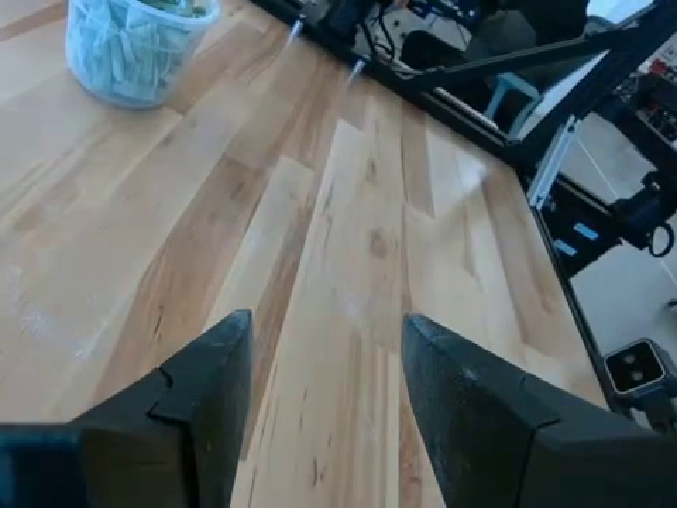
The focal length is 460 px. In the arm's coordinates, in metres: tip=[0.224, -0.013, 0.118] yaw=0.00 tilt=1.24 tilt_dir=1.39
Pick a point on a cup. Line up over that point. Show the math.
Cup: at (137, 50)
Spot straight below the gripper: below the image
Offset right in the image ≈ -0.097 m
Offset up in the image ≈ 0.262 m
Image right, in the arm's axes = (cos(yaw), sin(yaw)) = (cos(0.00), sin(0.00)) = (1.000, 0.000)
Image up, in the arm's axes = (-sin(yaw), cos(yaw)) = (0.000, 1.000)
Move = offset right * image right + offset up * image up = -0.097 * (1.000, 0.000) + 0.262 * (0.000, 1.000) = (-0.097, 0.262) m
Target = tip + move = (0.224, -0.013) + (-0.097, 0.262) = (0.127, 0.249) m
Distance to move = sqrt((-0.097)^2 + 0.262^2) = 0.279 m
Lined up before moving (within 0.02 m)? 0.279 >= 0.02, so no
